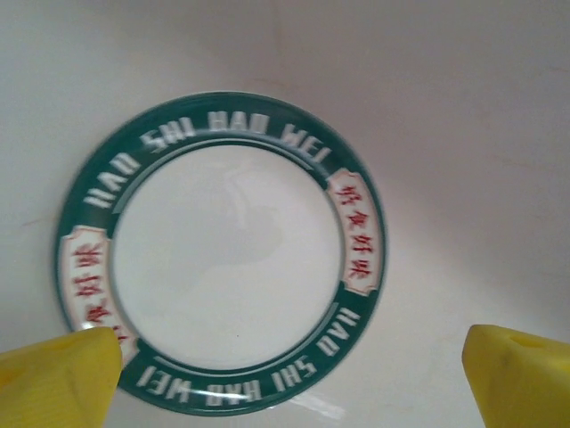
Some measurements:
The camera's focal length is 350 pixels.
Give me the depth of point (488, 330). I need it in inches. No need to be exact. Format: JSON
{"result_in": 3}
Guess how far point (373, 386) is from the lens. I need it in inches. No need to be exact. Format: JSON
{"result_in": 9}
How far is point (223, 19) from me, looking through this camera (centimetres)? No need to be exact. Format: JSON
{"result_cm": 19}
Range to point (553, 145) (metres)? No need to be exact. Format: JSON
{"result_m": 0.25}
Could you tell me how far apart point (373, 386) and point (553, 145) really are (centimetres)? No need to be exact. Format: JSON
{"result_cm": 22}
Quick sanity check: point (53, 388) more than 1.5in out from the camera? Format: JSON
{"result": true}
